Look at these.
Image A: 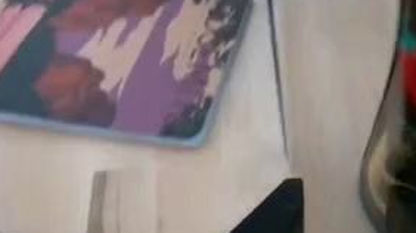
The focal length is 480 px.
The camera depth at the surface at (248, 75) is 0.367 m.
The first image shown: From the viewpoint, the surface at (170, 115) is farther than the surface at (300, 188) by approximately 0.253 m.
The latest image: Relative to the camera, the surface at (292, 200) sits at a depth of 0.090 m.
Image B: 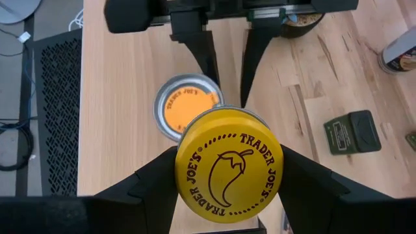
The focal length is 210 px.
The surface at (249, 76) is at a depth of 0.186 m.
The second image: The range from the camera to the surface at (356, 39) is 0.403 m.
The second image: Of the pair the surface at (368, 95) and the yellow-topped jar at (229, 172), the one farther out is the surface at (368, 95).
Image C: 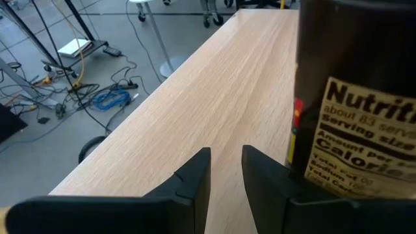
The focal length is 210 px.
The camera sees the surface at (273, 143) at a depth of 0.134 m.
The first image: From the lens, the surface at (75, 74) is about 0.393 m away.
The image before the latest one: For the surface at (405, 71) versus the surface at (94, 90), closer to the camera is the surface at (94, 90).
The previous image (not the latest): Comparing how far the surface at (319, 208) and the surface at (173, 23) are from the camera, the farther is the surface at (173, 23).
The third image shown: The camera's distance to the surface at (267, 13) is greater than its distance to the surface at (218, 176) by 0.145 m.
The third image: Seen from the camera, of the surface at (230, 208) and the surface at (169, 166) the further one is the surface at (169, 166).
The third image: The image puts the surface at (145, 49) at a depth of 2.357 m.
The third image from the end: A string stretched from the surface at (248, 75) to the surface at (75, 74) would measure 0.133 m.
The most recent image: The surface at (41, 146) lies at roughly 1.590 m from the camera.
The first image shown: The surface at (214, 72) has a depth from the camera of 0.365 m.
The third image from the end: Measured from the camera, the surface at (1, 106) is 0.385 m away.
